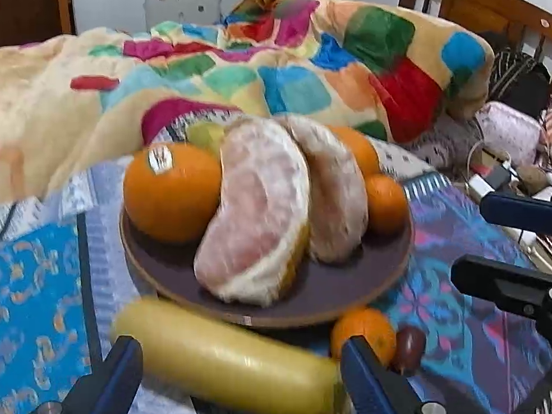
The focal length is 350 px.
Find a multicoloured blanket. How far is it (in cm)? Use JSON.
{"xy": [3, 127], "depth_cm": 38.0}
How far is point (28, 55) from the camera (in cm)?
60.5
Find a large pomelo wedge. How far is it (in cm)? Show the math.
Pixel: (252, 246)
Edge pixels: (220, 204), (307, 224)
Apparent size = √((307 − 220)² + (224 − 204)²) = 89 px
Actual size ≈ 4.6 cm
Depth = focal length × actual size / apparent size = 350 × 4.6 / 89 = 18.1 cm
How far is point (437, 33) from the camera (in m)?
0.468
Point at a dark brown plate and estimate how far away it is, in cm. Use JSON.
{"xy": [324, 291], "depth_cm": 18.5}
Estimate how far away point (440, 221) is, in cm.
24.3
